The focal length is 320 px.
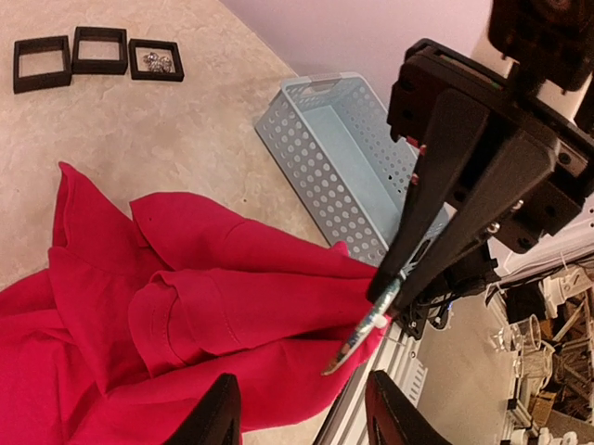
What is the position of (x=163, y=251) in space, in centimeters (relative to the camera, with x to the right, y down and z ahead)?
(-10.6, 2.5, 24.6)

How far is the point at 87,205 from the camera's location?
24.2cm

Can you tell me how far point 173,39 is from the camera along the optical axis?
15.55 inches

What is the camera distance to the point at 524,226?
0.125 meters

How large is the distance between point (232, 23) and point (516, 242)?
54.7 centimetres

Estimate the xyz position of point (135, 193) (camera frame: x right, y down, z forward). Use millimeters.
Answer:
(-158, -27, 295)

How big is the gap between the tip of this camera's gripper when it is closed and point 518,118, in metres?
0.121

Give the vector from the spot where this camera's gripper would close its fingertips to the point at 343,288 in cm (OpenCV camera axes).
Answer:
(2.0, -2.4, 4.0)

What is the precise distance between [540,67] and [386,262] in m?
0.080

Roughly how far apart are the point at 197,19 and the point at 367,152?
367 mm

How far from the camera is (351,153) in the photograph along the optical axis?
527mm

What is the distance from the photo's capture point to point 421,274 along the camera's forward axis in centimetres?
9.5

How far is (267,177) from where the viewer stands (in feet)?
1.333

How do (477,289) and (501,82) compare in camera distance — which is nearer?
(501,82)

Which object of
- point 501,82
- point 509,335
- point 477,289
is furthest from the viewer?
point 509,335

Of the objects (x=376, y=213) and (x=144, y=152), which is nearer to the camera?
(x=144, y=152)

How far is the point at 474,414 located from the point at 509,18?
0.676 meters

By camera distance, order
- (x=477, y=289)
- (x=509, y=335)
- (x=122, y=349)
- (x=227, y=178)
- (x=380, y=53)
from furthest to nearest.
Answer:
(x=509, y=335) > (x=380, y=53) > (x=477, y=289) > (x=227, y=178) > (x=122, y=349)

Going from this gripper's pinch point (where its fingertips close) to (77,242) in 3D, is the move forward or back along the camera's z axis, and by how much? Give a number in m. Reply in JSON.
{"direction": "forward", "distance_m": 0.130}

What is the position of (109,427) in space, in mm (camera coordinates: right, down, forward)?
(-141, 158, 183)

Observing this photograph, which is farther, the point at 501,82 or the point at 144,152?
the point at 144,152

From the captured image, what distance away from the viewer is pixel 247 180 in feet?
1.264

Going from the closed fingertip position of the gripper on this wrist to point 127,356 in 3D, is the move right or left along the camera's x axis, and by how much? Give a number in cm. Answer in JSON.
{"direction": "left", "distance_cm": 13.1}

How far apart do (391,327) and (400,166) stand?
0.260 metres

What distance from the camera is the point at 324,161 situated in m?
0.369

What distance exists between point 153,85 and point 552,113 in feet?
1.299

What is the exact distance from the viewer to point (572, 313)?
102.02 inches
